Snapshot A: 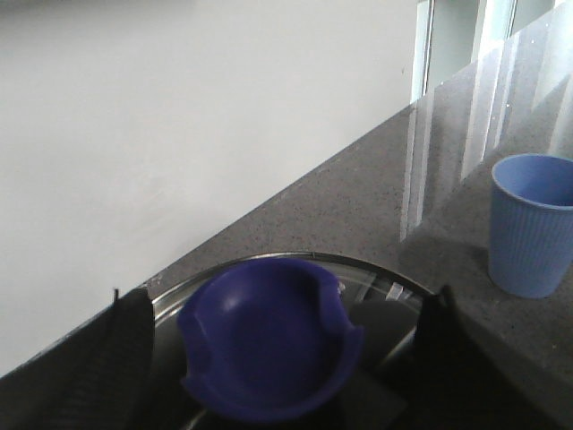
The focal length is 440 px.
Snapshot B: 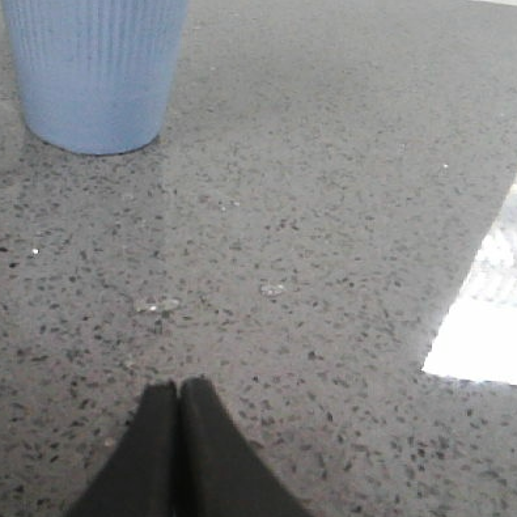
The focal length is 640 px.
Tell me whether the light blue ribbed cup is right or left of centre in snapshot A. Right.
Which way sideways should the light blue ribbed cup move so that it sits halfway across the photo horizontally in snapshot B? Right.
